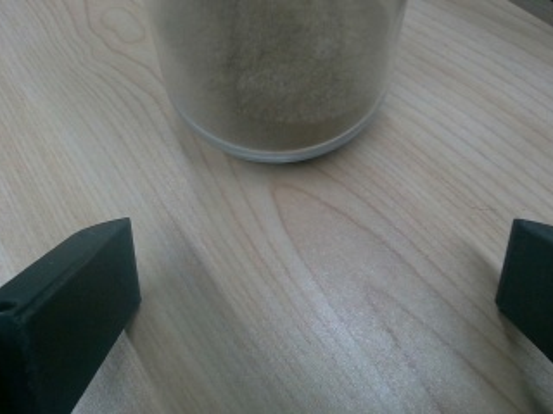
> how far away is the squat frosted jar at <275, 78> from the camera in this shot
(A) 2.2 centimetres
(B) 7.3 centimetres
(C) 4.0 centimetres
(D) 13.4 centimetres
B
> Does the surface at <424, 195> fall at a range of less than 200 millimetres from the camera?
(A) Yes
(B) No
A
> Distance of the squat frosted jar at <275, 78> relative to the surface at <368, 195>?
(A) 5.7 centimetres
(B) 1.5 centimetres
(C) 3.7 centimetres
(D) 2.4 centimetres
C
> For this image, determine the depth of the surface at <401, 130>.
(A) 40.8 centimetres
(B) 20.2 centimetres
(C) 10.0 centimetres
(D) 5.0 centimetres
C
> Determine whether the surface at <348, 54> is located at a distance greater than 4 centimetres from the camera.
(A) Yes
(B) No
A
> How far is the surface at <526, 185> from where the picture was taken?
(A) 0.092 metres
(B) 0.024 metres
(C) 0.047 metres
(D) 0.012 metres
A
